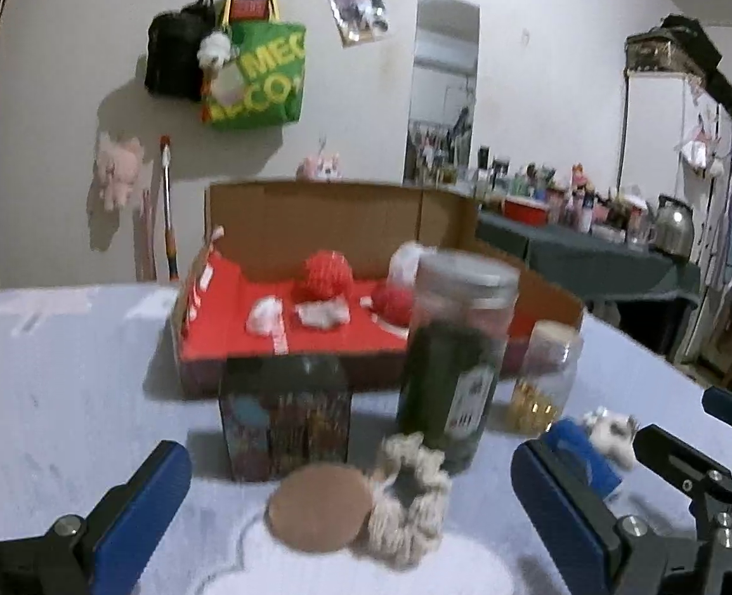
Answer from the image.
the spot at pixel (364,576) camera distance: 14.6 centimeters
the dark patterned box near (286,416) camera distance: 18.5 centimeters
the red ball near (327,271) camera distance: 43.1 centimeters
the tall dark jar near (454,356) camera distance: 19.1 centimeters
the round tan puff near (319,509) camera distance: 16.9 centimeters
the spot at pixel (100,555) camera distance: 5.1 centimeters
